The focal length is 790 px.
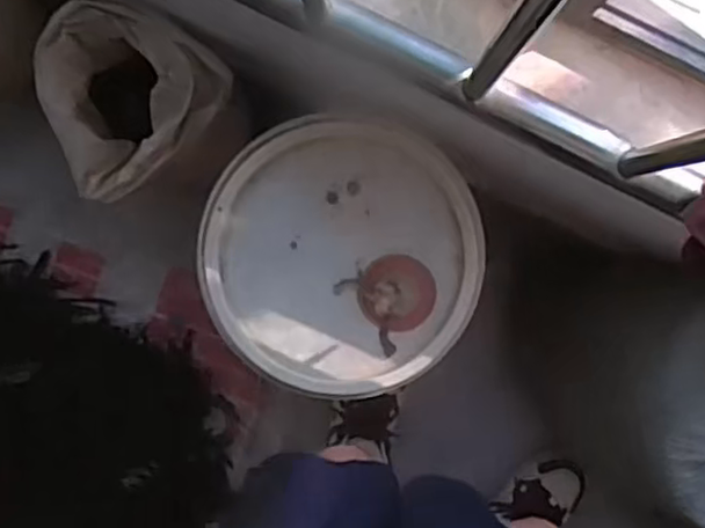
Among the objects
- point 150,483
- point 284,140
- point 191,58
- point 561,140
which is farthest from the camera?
point 150,483

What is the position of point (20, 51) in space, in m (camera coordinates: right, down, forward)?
(-0.453, -0.291, 1.109)

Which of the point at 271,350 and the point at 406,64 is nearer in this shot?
the point at 406,64

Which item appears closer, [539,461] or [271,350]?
[271,350]

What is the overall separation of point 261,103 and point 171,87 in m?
0.171

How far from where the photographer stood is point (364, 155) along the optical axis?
2.841ft

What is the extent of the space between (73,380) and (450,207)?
2.332 ft

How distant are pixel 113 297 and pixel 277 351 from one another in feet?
1.531

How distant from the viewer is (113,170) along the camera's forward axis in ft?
3.282

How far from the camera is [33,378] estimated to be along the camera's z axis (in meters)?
1.248

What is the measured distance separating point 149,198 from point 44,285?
0.665 feet

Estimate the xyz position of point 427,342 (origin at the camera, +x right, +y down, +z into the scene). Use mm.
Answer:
(83, 87, 875)

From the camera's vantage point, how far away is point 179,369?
1.227 metres

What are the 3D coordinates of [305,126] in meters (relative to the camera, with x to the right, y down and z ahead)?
(-0.051, -0.150, 0.871)

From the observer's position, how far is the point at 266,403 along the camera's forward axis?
1.214 m

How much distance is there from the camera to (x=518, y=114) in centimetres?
57.8

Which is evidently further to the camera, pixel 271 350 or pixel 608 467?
pixel 608 467

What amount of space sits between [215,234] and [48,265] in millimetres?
472

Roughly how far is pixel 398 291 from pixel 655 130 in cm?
32.3

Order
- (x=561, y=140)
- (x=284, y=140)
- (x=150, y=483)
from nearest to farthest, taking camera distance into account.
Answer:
(x=561, y=140)
(x=284, y=140)
(x=150, y=483)

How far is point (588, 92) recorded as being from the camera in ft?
2.100

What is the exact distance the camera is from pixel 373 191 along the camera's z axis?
2.856 ft

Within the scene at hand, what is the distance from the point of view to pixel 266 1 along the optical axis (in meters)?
0.603
